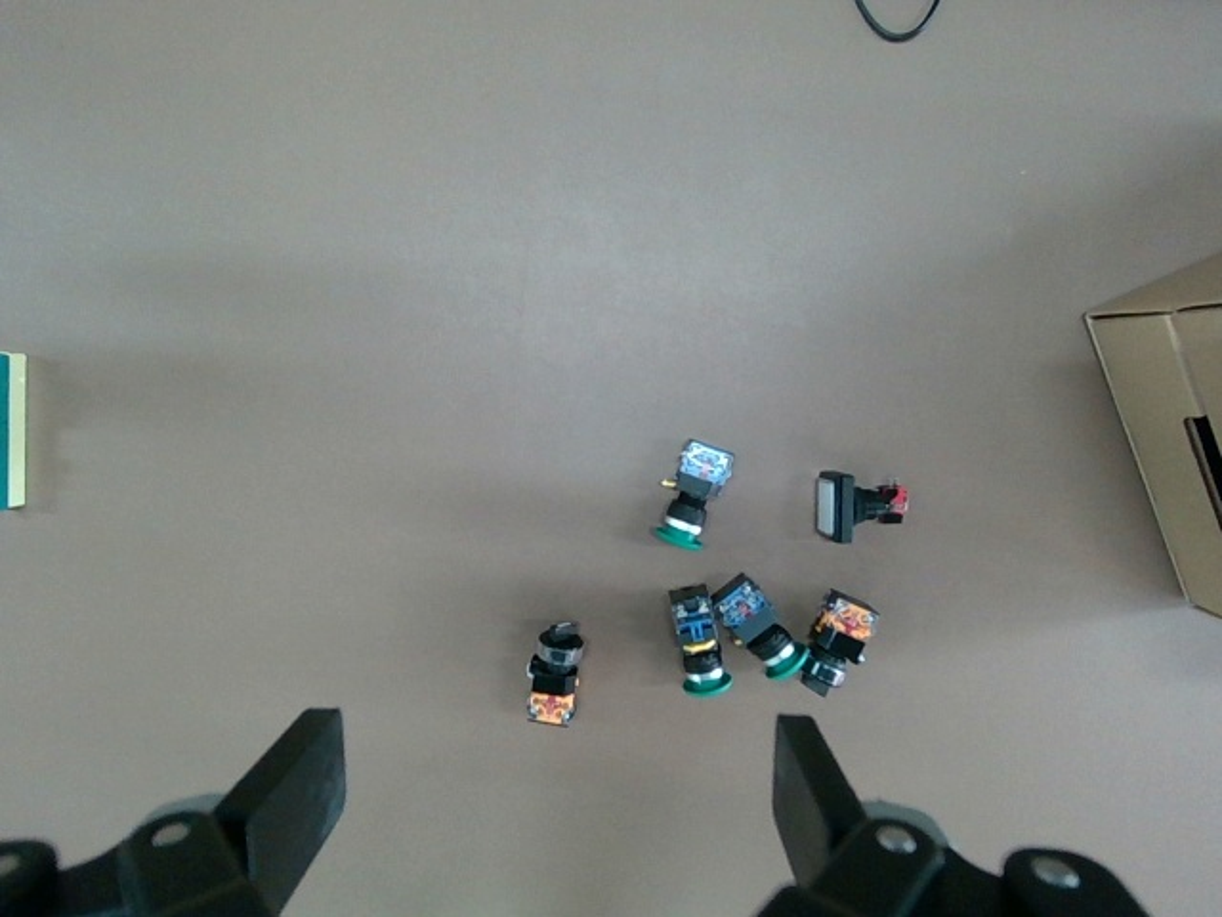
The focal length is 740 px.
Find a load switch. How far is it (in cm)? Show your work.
Pixel: (10, 430)
Opposite edges: (14, 354), (14, 509)
Apparent size = 509 - 354 = 155 px
True size ~ 12.0 cm
Distance from the camera = focal length * true size / apparent size = 740 * 12.0 / 155 = 57.3 cm
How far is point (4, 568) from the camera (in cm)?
58.7
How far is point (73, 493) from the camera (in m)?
0.578
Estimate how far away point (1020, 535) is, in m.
0.568
